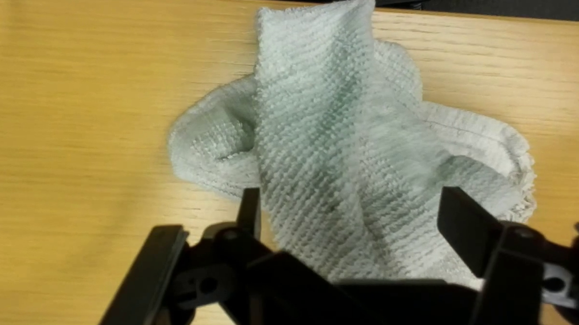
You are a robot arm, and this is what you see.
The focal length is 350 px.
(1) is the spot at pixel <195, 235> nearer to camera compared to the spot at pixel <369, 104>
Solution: Nope
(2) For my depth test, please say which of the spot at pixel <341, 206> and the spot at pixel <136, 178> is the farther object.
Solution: The spot at pixel <136, 178>
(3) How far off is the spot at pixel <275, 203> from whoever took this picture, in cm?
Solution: 19.5 cm
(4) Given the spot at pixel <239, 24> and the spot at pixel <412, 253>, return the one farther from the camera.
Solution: The spot at pixel <239, 24>
